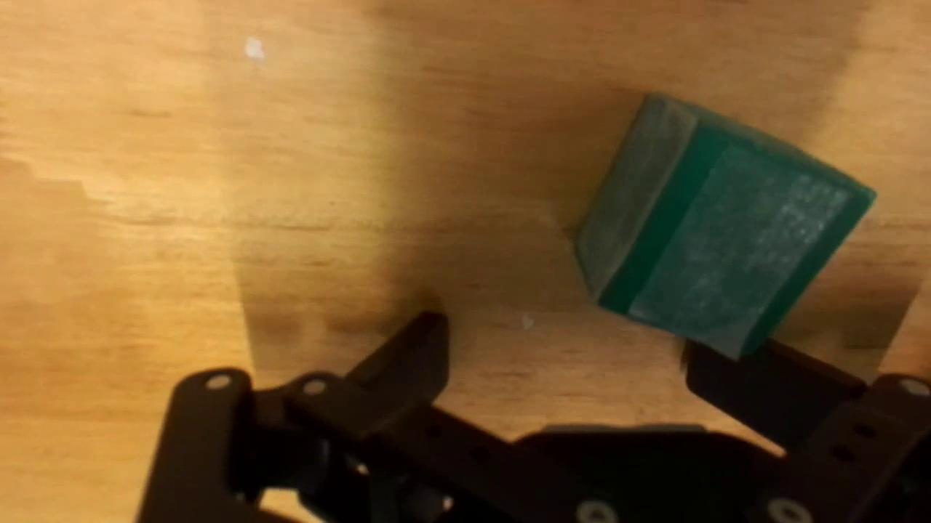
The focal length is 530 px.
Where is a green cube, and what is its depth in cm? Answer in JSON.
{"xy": [727, 240], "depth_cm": 9.7}
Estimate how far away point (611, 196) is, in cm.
11.4
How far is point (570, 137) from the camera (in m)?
0.117
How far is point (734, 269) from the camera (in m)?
0.100
